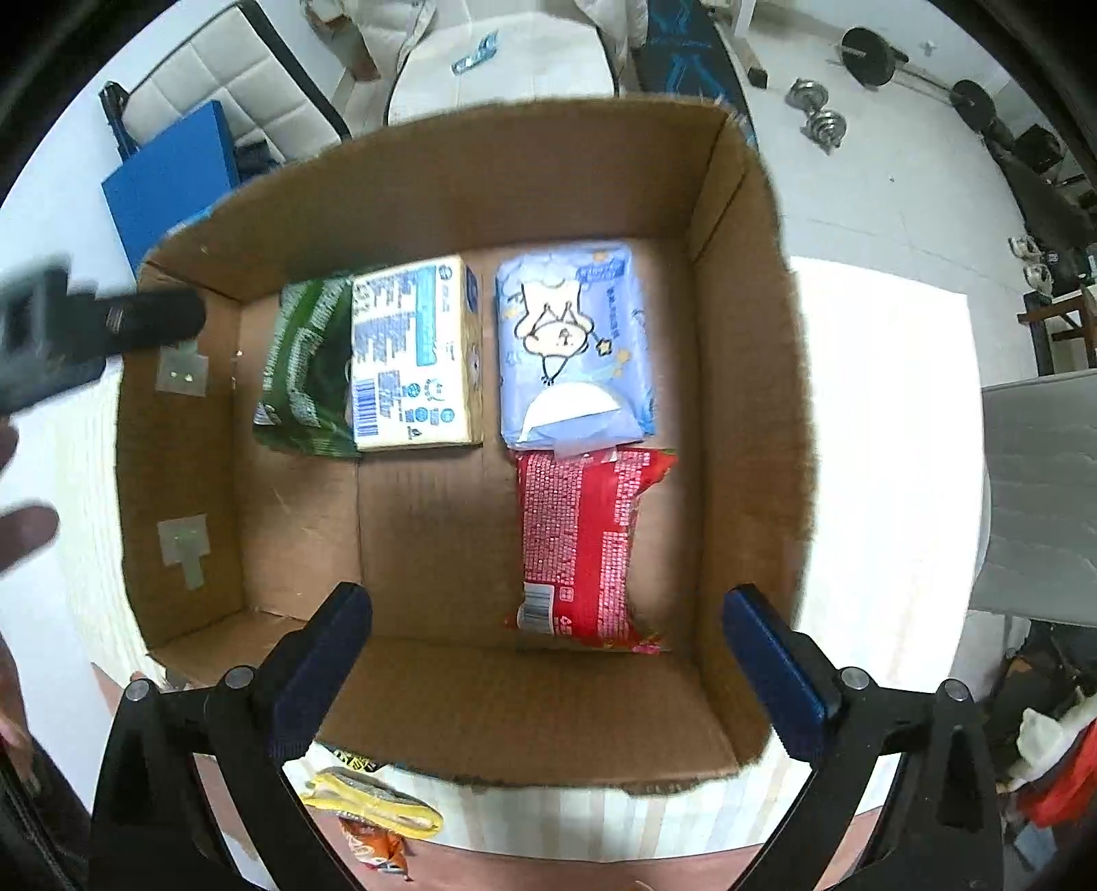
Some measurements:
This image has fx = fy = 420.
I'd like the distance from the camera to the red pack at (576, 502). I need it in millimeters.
212 millimeters from the camera.
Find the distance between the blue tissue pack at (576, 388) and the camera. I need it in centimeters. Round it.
The blue tissue pack at (576, 388) sits about 20 centimeters away.
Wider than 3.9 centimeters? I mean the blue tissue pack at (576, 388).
yes
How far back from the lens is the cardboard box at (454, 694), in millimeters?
It's 185 millimeters away.
